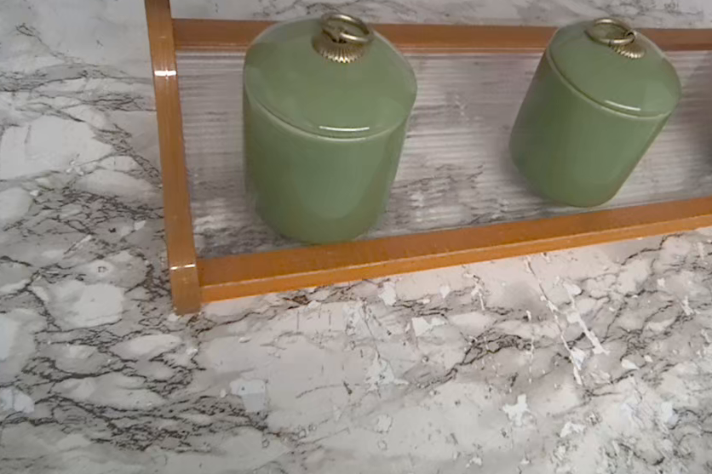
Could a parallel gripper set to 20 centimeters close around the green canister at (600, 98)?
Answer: yes
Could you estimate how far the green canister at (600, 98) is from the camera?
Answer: approximately 11.2 inches
